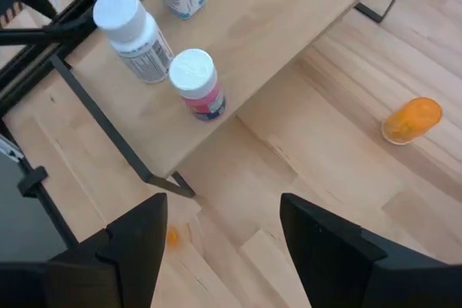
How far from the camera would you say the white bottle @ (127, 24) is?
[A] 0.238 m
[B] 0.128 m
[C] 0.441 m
A
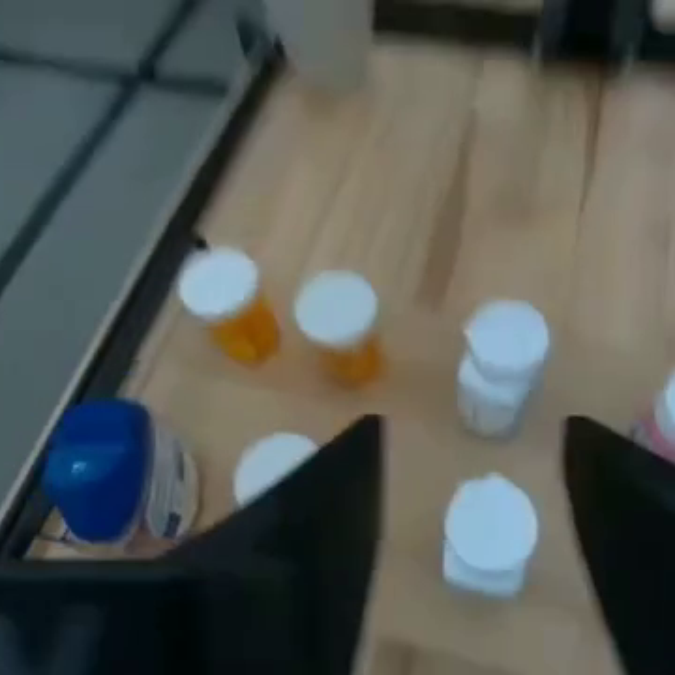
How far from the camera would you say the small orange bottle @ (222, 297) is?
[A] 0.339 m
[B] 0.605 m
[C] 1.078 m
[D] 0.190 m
A
